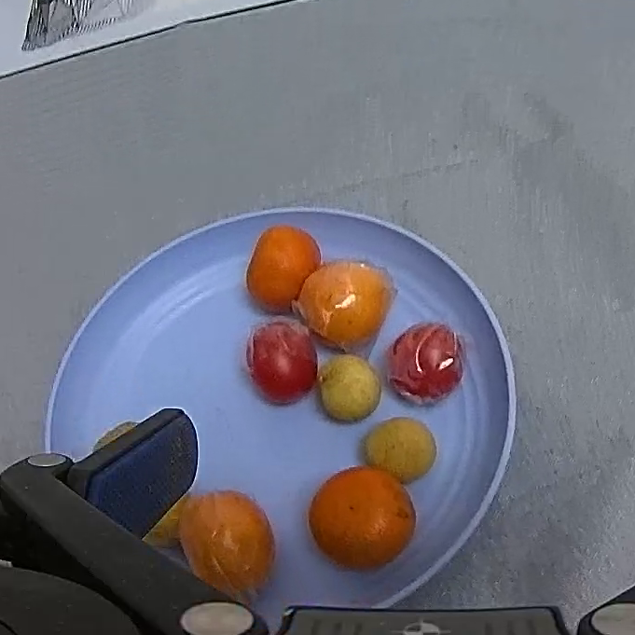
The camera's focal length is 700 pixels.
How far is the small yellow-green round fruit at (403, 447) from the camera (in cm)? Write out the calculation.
Actual span: about 2.8 cm
Edge pixels: (370, 429), (433, 464)
Span in pixels = sqrt((433 - 370)^2 + (464 - 429)^2) = 72 px
Distance = focal length * actual span / span in pixels = 700 * 2.8 / 72 = 27.2 cm
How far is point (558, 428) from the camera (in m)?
0.27
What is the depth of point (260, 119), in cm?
41.3
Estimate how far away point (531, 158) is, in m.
0.37
